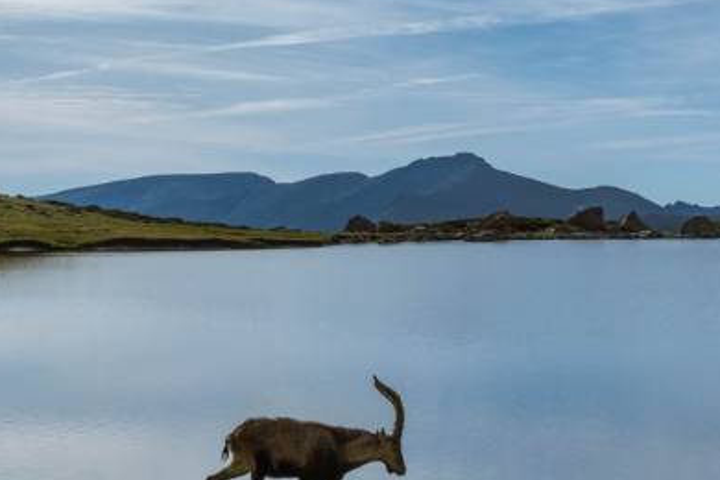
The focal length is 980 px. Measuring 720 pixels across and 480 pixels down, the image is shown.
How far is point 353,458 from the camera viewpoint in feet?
76.8

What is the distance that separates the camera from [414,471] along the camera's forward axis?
31.8 metres

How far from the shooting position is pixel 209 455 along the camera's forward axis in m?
34.8

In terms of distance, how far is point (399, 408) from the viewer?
958 inches

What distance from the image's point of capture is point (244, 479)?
3243 cm
